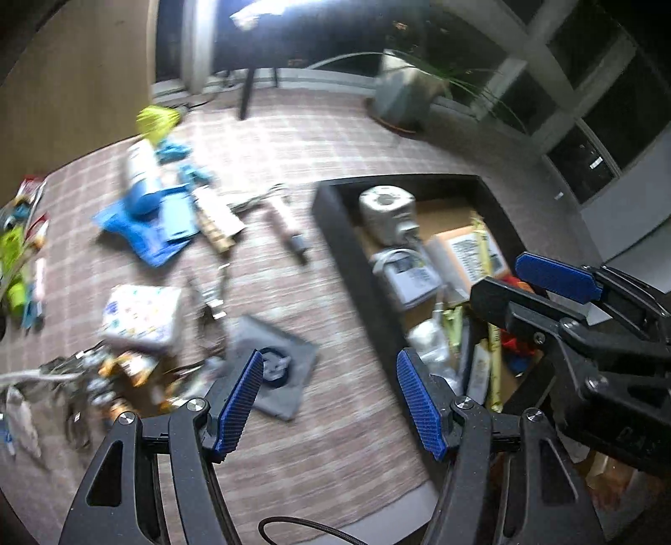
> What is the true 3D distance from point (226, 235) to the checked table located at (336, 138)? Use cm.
25.4
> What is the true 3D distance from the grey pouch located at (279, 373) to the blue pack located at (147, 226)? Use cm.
20.9
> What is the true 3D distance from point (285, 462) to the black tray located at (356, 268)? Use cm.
19.6
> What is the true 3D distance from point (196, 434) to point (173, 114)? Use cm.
42.2
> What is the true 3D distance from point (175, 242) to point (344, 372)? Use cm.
21.7
